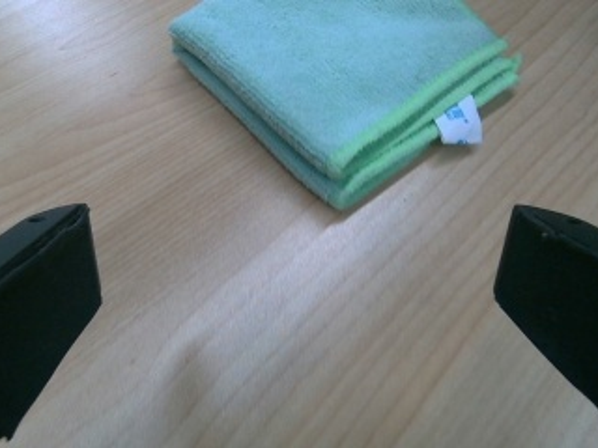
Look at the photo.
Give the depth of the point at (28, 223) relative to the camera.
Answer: It's about 7.1 cm away.
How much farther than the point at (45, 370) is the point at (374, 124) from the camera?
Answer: Approximately 9.9 cm.
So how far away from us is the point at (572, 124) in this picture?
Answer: That's 19.4 cm.
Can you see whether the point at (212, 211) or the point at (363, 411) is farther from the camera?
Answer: Farther: the point at (212, 211)
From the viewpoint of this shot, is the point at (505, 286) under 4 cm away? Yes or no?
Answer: No
